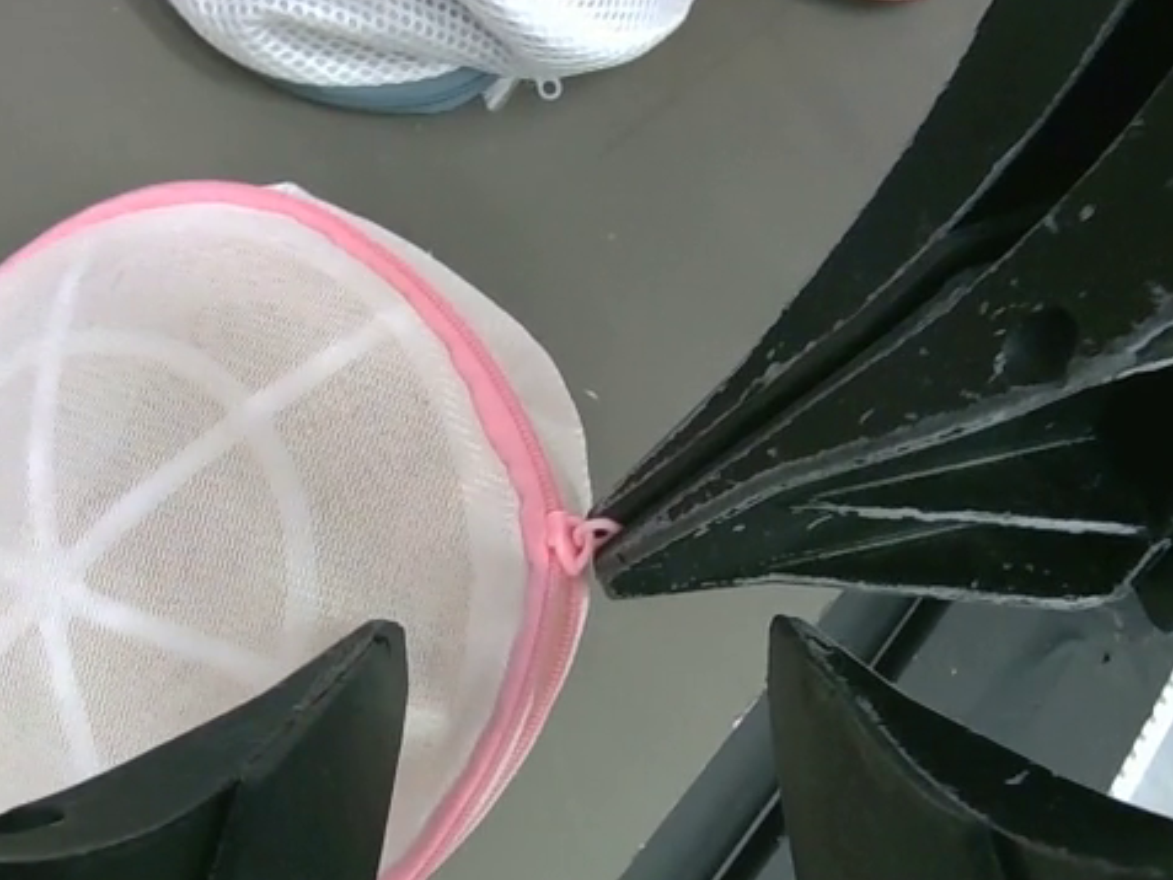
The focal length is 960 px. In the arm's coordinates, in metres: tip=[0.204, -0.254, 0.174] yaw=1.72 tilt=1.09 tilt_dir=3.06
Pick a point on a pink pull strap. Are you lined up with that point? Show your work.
Pink pull strap: pixel (576, 537)
Going straight down, the gripper lands at: (572, 644)
Error right in the image ≈ -0.002 m
Error up in the image ≈ 0.016 m
Image right, in the arm's axes = (cos(yaw), sin(yaw)) = (cos(1.72), sin(1.72)) = (-0.149, 0.989)
Image up, in the arm's axes = (-sin(yaw), cos(yaw)) = (-0.989, -0.149)
Move = error right × image right + error up × image up = -0.002 × (-0.149, 0.989) + 0.016 × (-0.989, -0.149) = (-0.016, -0.004) m
Target = tip + move = (0.204, -0.254) + (-0.016, -0.004) = (0.188, -0.258) m
Distance to move = √((-0.016)² + (-0.004)²) = 0.016 m
Lined up (within 0.02 m)? 0.016 < 0.02, so yes
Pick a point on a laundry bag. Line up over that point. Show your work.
Laundry bag: pixel (402, 20)
Going straight down, the gripper lands at: (572, 644)
Error right in the image ≈ -0.008 m
Error up in the image ≈ 0.189 m
Image right, in the arm's axes = (cos(yaw), sin(yaw)) = (cos(1.72), sin(1.72)) = (-0.149, 0.989)
Image up, in the arm's axes = (-sin(yaw), cos(yaw)) = (-0.989, -0.149)
Move = error right × image right + error up × image up = -0.008 × (-0.149, 0.989) + 0.189 × (-0.989, -0.149) = (-0.186, -0.036) m
Target = tip + move = (0.204, -0.254) + (-0.186, -0.036) = (0.018, -0.290) m
Distance to move = √((-0.186)² + (-0.036)²) = 0.189 m
Lined up to begin with (within 0.02 m)? 0.189 ≥ 0.02, so no
